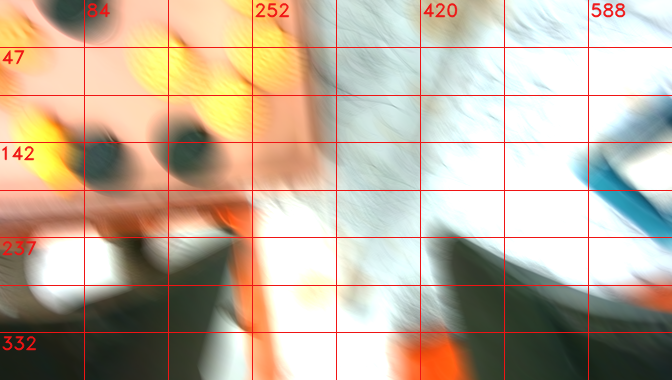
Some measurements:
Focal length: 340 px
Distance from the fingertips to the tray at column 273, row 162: 15.5 cm.
